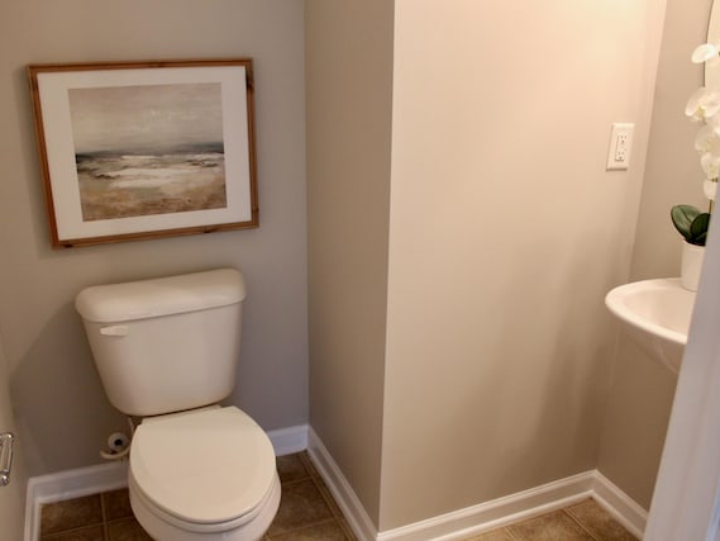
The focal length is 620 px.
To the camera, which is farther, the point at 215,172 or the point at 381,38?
the point at 215,172

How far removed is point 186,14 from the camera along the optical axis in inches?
72.9

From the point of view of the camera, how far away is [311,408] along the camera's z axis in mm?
2382

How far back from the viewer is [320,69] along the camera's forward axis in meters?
1.91

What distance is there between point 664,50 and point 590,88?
26cm

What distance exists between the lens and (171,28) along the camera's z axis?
1.85 m

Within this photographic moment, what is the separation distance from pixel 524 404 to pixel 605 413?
379 millimetres

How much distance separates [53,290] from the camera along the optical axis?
1.91 metres

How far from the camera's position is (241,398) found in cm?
229

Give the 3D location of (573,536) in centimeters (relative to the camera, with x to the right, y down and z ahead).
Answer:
(69, 86, 202)

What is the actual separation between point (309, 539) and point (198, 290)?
2.86ft

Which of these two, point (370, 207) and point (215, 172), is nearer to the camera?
point (370, 207)

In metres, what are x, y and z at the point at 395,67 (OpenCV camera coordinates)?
(0.08, -0.48, 1.48)

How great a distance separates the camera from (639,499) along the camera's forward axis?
2028 millimetres

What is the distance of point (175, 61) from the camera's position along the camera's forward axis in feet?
6.07

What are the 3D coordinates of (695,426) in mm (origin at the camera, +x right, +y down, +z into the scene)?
(353, 164, 664)

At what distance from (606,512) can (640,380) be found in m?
0.51

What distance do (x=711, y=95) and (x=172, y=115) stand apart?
145 centimetres

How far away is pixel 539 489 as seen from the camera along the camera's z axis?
6.90 ft

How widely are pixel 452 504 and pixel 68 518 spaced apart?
4.12 feet
